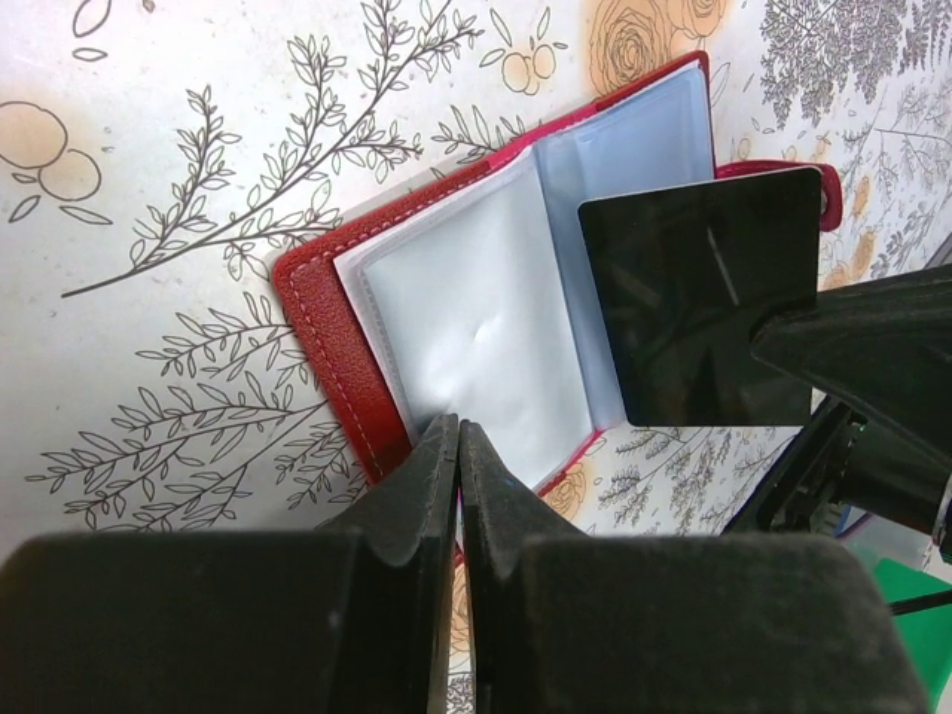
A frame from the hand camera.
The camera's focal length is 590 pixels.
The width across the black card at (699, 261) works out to 2.1 inches.
